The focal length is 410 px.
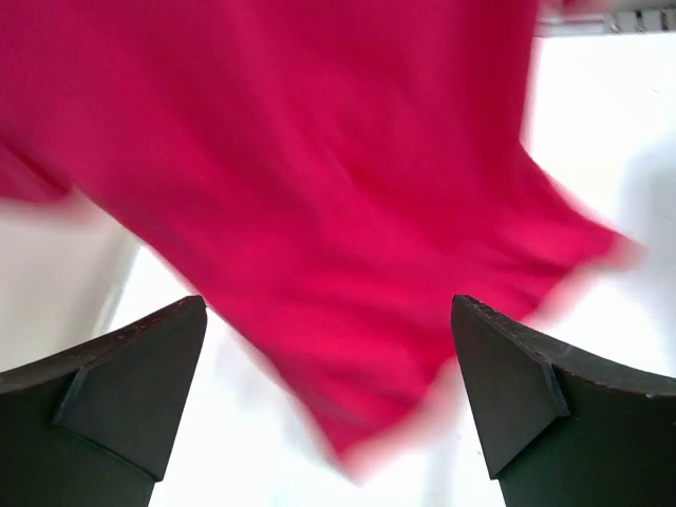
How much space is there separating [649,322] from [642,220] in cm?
11.8

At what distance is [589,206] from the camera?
471 mm

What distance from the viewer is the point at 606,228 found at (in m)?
0.44

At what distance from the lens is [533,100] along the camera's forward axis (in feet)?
1.81

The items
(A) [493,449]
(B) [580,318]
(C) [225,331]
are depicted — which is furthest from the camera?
(C) [225,331]

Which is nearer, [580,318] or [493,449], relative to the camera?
[493,449]

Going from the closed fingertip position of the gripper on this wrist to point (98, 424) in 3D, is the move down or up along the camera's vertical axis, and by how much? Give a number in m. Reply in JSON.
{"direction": "down", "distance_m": 0.019}

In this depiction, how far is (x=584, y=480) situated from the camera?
0.232 feet

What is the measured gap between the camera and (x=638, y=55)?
542mm

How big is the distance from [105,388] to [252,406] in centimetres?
40.1

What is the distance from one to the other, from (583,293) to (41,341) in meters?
0.64

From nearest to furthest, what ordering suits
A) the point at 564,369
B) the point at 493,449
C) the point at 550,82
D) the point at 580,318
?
the point at 564,369, the point at 493,449, the point at 580,318, the point at 550,82

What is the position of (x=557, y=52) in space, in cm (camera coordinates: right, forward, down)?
(30.5, 57.6, -29.2)

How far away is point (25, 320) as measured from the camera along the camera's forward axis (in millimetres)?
487

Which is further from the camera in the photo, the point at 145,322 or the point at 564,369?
the point at 145,322

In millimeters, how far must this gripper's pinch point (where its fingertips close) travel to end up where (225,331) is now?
393

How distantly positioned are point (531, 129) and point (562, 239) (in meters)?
0.18

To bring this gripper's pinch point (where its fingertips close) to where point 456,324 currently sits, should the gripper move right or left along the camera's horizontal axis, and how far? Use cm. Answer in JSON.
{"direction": "right", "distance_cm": 4.6}

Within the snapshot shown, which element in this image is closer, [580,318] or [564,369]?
[564,369]

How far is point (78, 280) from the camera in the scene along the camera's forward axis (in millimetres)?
552

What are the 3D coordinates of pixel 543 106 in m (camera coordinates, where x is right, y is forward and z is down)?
(0.268, 0.542, -0.203)

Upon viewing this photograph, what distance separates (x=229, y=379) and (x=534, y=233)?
1.222 feet

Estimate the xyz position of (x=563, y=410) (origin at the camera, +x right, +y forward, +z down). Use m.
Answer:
(0.040, 0.074, 0.027)

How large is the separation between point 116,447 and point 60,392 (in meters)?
0.03

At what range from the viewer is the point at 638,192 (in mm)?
464

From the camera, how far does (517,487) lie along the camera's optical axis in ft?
0.31

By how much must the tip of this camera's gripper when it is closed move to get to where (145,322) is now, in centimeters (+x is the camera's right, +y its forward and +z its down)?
(-4.9, -3.4, 0.2)
